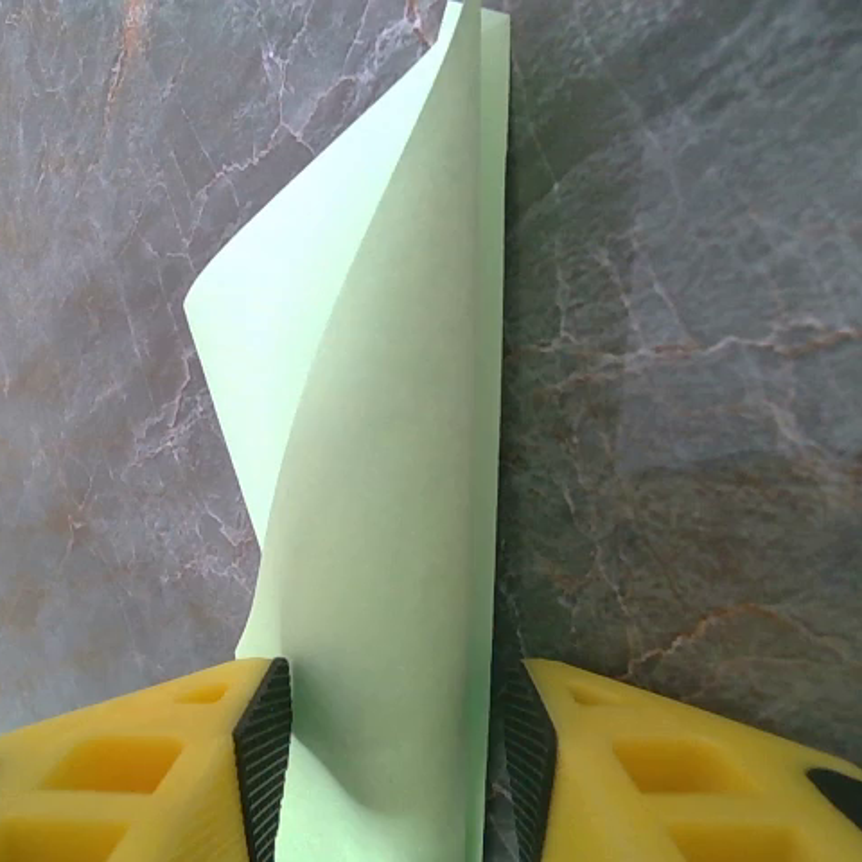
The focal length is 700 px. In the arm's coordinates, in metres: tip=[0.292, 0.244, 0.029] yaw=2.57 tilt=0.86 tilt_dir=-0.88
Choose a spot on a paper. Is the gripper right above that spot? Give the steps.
Paper: at (343, 318)
Where the gripper would land: (399, 689)
Offset right in the picture ≈ 0.002 m
Offset up in the picture ≈ 0.049 m
Picture right, in the arm's axes = (cos(yaw), sin(yaw)) = (cos(2.57), sin(2.57)) = (-0.841, 0.541)
Picture up, in the arm's axes = (-sin(yaw), cos(yaw)) = (-0.541, -0.841)
Move = offset right × picture right + offset up × picture up = 0.002 × (-0.841, 0.541) + 0.049 × (-0.541, -0.841) = (-0.028, -0.040) m
New position = tip + move = (0.292, 0.244) + (-0.028, -0.040) = (0.264, 0.204) m
Length of the move = √((-0.028)² + (-0.040)²) = 0.049 m
Lined up (within 0.02 m)? 0.049 ≥ 0.02, so no
